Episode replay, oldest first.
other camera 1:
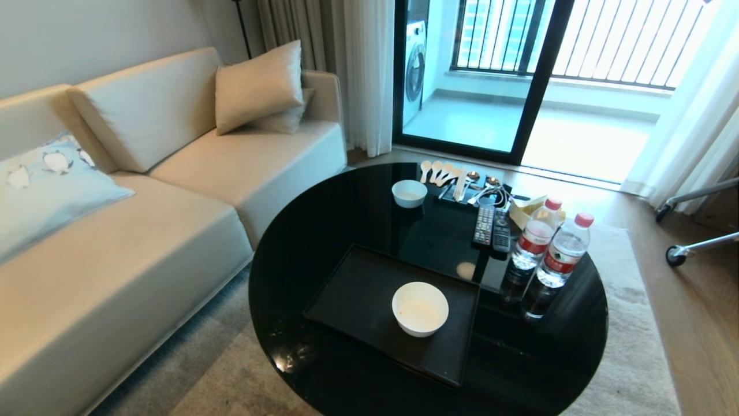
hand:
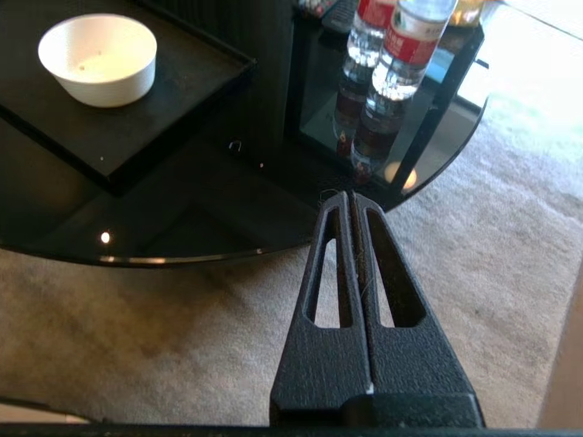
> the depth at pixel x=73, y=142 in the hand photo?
42.2 centimeters
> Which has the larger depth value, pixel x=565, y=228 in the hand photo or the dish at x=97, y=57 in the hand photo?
Pixel x=565, y=228 in the hand photo
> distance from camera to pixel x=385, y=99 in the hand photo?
49.9 centimeters
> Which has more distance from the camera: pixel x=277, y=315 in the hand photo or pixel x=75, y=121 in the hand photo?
Pixel x=277, y=315 in the hand photo
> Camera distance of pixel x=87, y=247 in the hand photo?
36.8 centimeters
